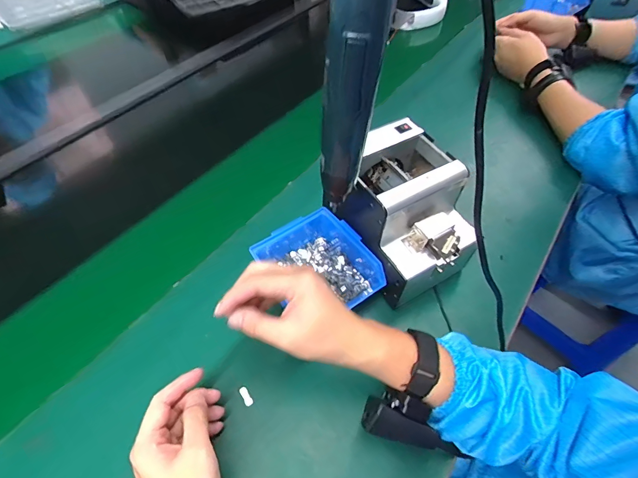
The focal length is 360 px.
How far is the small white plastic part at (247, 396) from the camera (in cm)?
40.8
